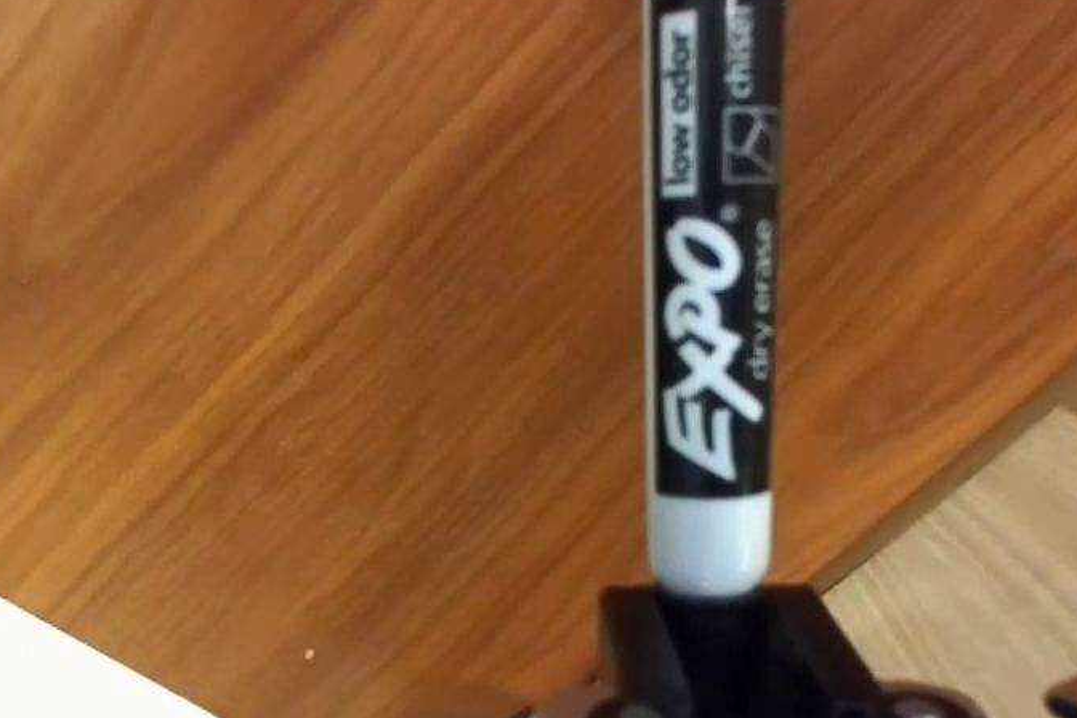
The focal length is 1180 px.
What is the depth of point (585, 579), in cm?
31.9
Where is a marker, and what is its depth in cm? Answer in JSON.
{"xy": [709, 366], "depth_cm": 15.0}
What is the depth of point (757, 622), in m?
0.157
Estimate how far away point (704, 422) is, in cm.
15.3
